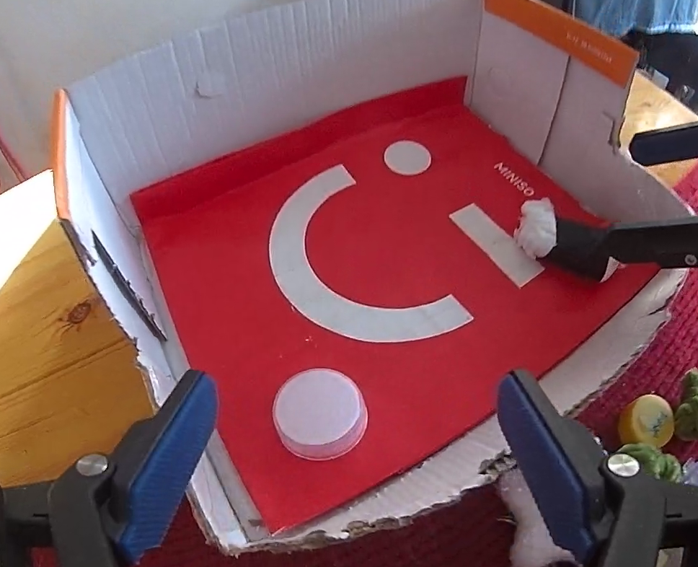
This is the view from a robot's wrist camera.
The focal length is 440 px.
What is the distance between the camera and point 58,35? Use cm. 82.7 cm
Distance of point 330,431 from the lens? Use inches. 6.9 in
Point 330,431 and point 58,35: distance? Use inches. 47.5 in
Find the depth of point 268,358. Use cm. 21.2 cm
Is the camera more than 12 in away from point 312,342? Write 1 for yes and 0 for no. 0
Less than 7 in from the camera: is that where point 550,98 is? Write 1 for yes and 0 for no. 0
